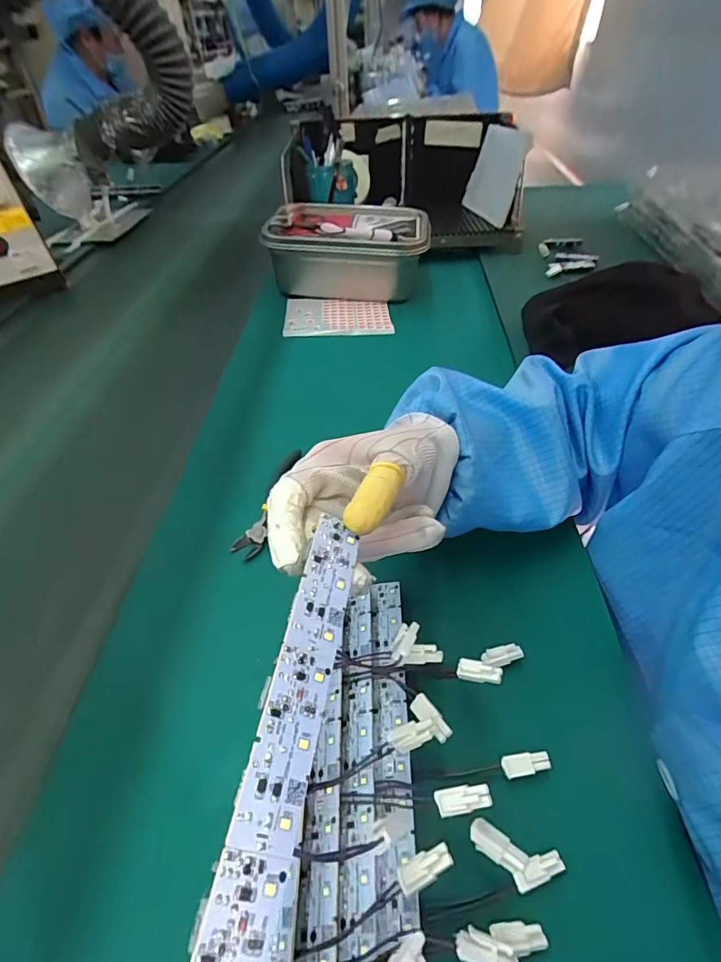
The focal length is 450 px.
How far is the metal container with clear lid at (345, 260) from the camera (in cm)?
70.3
